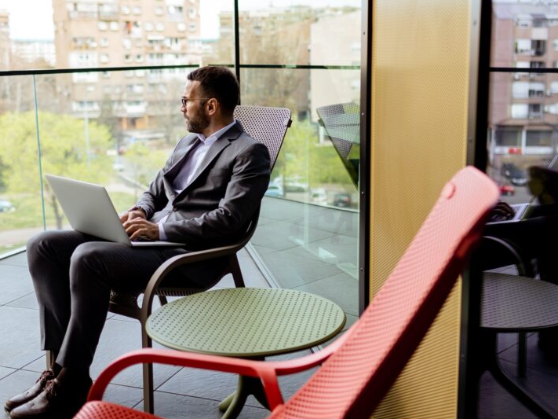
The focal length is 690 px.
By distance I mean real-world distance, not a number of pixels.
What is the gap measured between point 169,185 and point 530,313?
190cm

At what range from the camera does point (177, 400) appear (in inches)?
107

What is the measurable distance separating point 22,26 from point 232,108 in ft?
55.8

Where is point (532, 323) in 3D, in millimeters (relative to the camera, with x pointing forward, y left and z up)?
(1477, -545, -245)

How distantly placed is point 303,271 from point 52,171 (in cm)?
1176

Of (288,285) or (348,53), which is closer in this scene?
(348,53)

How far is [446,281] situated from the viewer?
42.3 inches

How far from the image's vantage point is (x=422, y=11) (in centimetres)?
181

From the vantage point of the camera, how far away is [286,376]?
2.96 metres

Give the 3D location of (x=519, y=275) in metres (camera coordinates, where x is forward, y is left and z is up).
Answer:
(1.52, -0.53, -0.15)

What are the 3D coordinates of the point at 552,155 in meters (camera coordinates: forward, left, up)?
(1.32, -0.53, 0.10)

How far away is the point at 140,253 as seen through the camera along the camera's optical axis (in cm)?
259

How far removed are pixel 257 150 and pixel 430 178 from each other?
1.07m

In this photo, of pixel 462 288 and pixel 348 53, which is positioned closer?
pixel 462 288

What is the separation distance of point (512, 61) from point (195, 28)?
19.0m

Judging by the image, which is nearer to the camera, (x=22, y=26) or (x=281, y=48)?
(x=281, y=48)

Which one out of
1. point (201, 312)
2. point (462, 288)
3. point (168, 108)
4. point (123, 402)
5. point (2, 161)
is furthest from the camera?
point (168, 108)

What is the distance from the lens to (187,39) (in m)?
19.9

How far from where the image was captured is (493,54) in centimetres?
147

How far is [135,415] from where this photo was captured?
4.95ft

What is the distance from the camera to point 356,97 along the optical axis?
9.61 feet

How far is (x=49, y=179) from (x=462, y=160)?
1.73 metres

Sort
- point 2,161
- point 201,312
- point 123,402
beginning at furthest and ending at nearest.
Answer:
point 2,161 → point 123,402 → point 201,312
